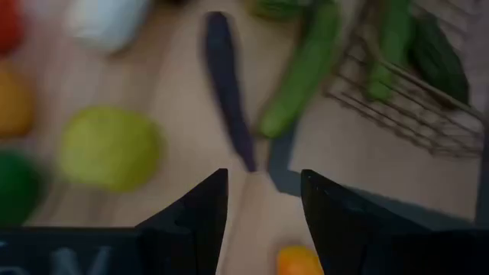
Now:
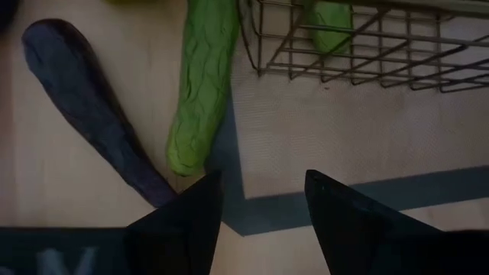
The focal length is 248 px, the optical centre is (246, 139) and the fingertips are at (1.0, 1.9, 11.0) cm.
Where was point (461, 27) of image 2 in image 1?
[464, 118]
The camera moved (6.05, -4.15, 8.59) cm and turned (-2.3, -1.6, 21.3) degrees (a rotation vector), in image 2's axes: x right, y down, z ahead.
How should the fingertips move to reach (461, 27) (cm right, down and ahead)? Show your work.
In image 1: (464, 118)
Lens distortion: small, but the shift is too small to rely on once the turn is undone
Depth by eye ≈ 21.7 cm
Right of the camera ≈ 19.0 cm
Down from the camera ≈ -9.9 cm
From the fingertips = (right, down, depth) − fingertips = (19.0, -9.9, 21.7) − (1.0, 1.9, 11.0) = (18.0, -11.8, 10.7) cm
Is that point where the fingertips would close? no
